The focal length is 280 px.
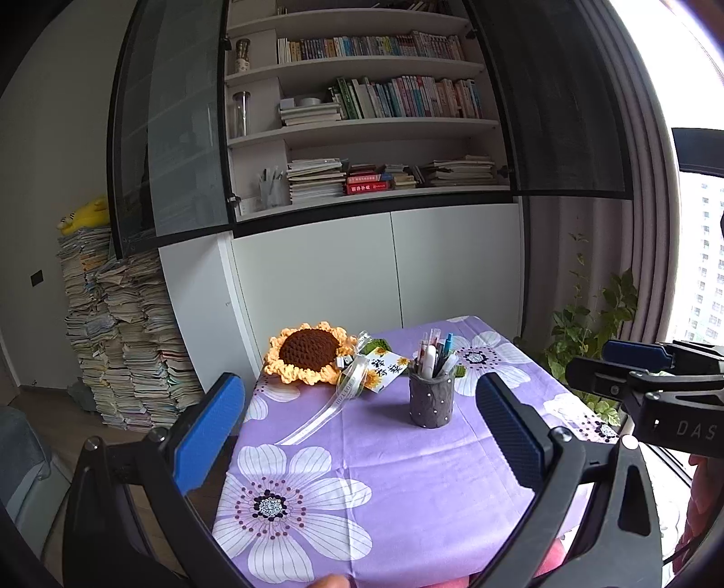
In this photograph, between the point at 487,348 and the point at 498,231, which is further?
the point at 498,231

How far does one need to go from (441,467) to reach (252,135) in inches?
38.65

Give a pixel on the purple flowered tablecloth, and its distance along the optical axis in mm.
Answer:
(398, 471), 318 mm

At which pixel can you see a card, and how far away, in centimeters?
[385, 369], 52.5 centimeters

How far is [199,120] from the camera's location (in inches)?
22.91

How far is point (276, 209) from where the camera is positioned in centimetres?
81.8

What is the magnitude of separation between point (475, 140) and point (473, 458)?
1212mm

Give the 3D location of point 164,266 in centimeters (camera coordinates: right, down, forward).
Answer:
(-64.3, -9.5, 73.1)

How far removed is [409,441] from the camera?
369mm

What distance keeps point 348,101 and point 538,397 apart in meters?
1.084

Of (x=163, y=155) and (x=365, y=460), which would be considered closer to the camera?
(x=365, y=460)

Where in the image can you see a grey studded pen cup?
(431,405)

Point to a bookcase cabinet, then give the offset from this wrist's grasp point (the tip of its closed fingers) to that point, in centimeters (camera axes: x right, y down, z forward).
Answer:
(362,272), offset (-0.2, -11.1, 76.7)

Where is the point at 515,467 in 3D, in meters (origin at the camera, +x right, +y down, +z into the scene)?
(0.051, 0.057, 0.069)

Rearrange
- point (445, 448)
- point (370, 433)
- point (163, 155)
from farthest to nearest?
1. point (163, 155)
2. point (370, 433)
3. point (445, 448)

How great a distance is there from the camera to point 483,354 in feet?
1.839

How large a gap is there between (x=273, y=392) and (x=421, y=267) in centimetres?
62.1

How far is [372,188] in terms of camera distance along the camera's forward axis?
84.6 cm

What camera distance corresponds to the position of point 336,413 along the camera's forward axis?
1.488 ft

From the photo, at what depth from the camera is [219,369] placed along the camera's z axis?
2.799 feet

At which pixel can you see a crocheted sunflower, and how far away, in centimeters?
[310, 351], 55.0 centimeters

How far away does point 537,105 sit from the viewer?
645mm
